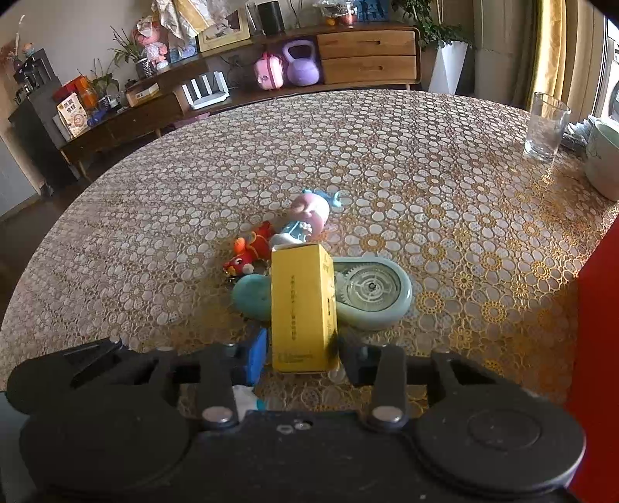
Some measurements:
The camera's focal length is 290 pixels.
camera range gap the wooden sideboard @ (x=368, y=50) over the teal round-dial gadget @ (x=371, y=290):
36.9 inches
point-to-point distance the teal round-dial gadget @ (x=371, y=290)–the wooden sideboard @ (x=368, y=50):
57.1 inches
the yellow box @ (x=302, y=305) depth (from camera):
5.8 inches
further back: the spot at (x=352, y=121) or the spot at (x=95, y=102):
the spot at (x=95, y=102)
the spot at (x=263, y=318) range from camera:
7.4 inches
